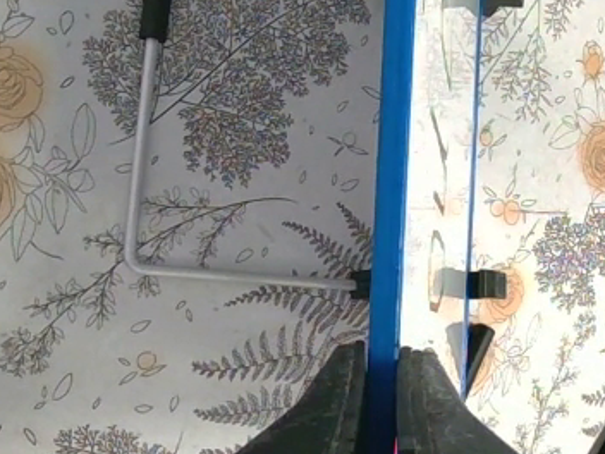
Find the real distance, not the image one, between point (389, 229) and point (600, 162).
About 0.323 m

What distance separates point (516, 262) from the camera?
About 0.385 m

Answer this for the image: point (389, 229) closer to the camera than point (600, 162)?
Yes

How long would a straight line from point (318, 255) to point (236, 148) be?
About 0.060 m

